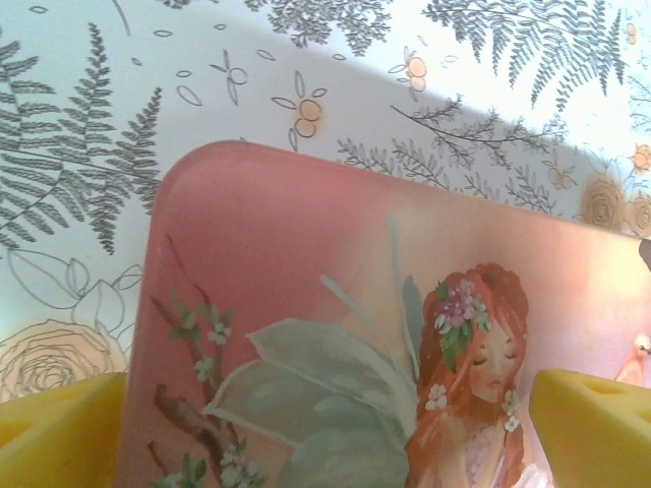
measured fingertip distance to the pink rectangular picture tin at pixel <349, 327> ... 2.4 centimeters
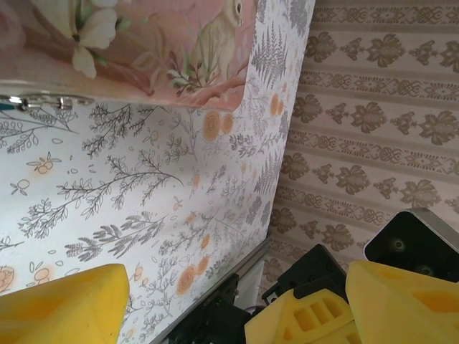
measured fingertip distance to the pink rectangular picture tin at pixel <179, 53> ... 9.4 centimeters
